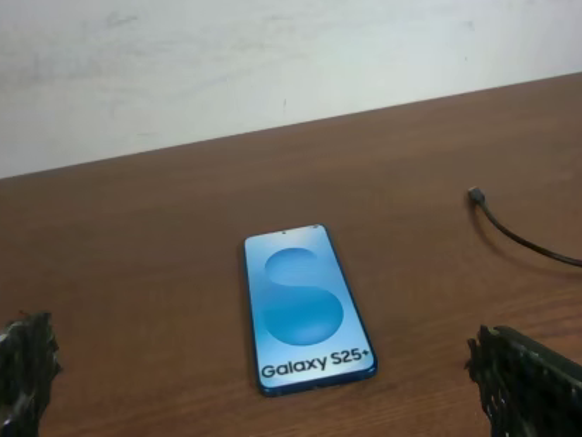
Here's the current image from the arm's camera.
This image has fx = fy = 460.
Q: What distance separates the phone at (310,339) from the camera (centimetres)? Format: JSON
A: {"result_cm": 30.3}
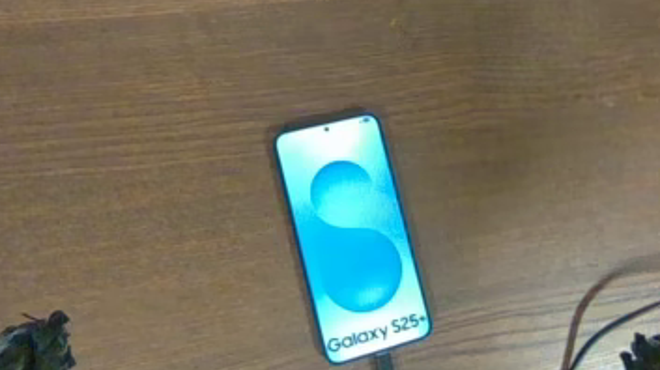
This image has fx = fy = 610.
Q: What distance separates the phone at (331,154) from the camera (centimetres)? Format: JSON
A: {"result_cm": 41.3}
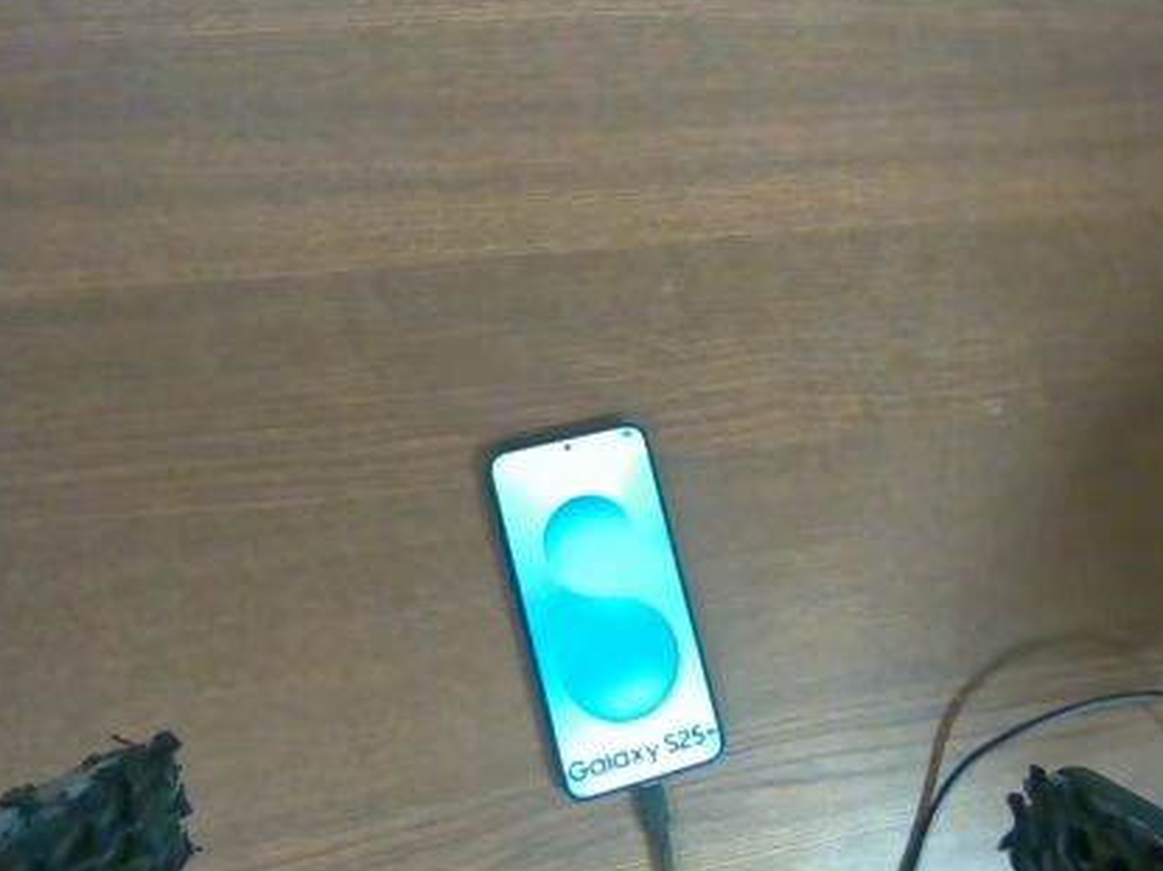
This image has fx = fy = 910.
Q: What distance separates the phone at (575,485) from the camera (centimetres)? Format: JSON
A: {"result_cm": 41.3}
